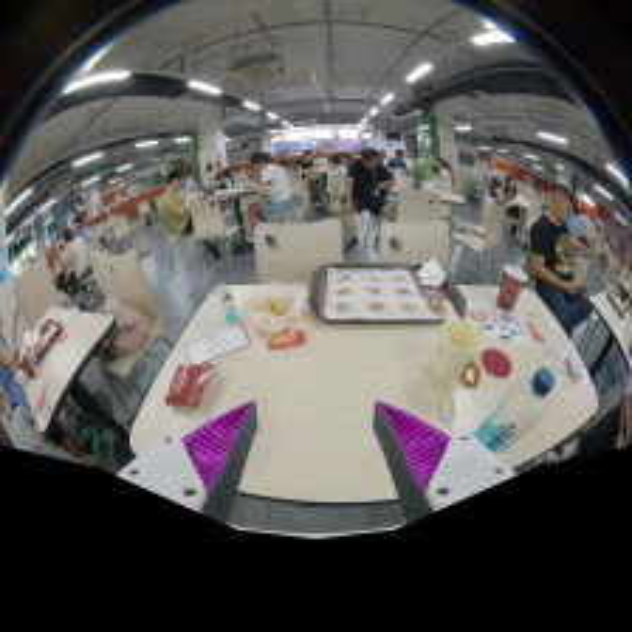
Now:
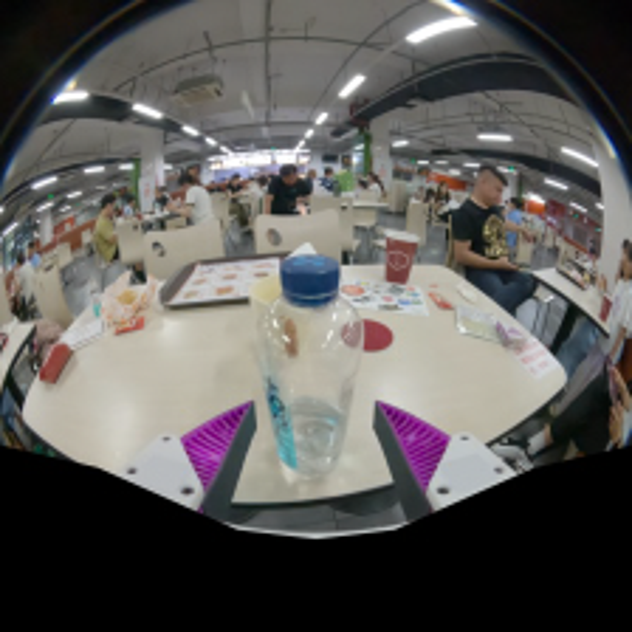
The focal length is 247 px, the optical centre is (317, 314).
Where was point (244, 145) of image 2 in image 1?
[305, 119]
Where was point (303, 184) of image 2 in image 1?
[384, 170]
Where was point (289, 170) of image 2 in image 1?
[371, 155]
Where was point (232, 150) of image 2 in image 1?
[294, 125]
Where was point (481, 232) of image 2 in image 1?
[553, 249]
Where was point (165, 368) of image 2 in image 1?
[355, 392]
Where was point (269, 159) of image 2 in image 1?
[331, 133]
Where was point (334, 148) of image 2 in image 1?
[397, 126]
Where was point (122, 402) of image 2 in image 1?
[321, 429]
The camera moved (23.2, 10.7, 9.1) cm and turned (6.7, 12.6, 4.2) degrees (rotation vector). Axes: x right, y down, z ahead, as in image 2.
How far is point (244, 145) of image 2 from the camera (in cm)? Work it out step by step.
Same point in image 1: (305, 119)
Lens distortion: too large to triangulate
Depth by eye ≈ 582.8 cm
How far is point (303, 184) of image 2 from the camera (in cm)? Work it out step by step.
Same point in image 1: (384, 170)
Lens distortion: too large to triangulate
Depth by eye ≈ 242.7 cm
